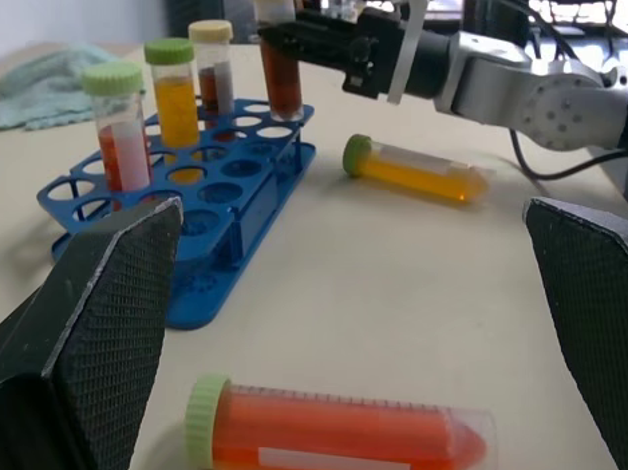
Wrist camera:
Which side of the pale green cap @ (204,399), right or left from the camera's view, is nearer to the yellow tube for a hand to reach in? right
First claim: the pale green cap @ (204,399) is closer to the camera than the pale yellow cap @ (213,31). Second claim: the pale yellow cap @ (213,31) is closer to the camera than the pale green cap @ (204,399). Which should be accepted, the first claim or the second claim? the first claim
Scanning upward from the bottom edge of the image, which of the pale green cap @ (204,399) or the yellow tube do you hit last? the yellow tube
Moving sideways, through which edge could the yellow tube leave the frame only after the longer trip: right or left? left
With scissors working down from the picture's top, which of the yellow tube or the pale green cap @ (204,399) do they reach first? the yellow tube
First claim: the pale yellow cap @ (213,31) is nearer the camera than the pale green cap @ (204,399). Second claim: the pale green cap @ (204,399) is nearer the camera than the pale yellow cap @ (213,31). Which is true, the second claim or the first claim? the second claim
